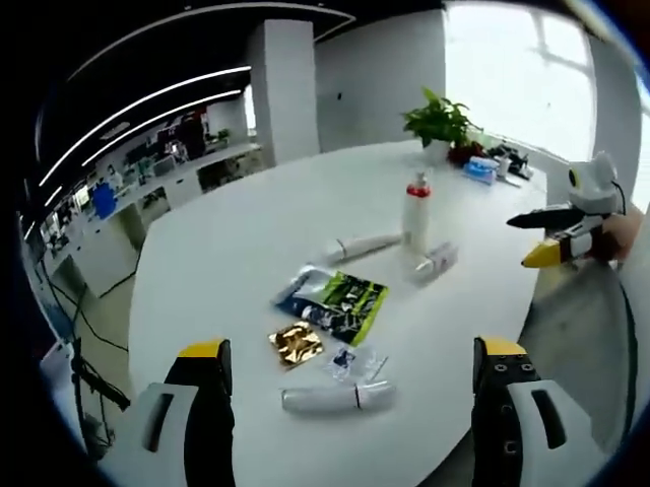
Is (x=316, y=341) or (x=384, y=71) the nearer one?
(x=316, y=341)

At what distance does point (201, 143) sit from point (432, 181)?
394.3 cm

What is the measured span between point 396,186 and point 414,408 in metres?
0.65

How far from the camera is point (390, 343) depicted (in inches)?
10.28

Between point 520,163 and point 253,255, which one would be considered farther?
point 520,163

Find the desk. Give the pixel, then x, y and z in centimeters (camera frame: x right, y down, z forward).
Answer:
(254, 233), at (-22.9, -4.0, 50.3)

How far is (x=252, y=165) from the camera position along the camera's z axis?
3.21 metres

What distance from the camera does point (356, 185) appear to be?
0.72 meters

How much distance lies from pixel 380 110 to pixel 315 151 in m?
1.11

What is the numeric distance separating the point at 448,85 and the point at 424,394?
2.64 m

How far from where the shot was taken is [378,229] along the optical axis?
48.2cm

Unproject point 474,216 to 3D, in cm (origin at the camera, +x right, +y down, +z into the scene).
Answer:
(35.6, -9.2, 51.4)

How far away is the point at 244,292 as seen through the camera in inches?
13.68

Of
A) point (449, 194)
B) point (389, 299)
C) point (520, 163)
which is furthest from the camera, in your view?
point (520, 163)

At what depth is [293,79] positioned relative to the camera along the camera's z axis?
6.555 ft

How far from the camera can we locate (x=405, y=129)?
93.1 centimetres

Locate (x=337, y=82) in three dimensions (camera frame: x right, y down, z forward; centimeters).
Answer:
(-12.8, -254.3, 253.6)

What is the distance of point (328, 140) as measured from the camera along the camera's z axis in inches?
130.31
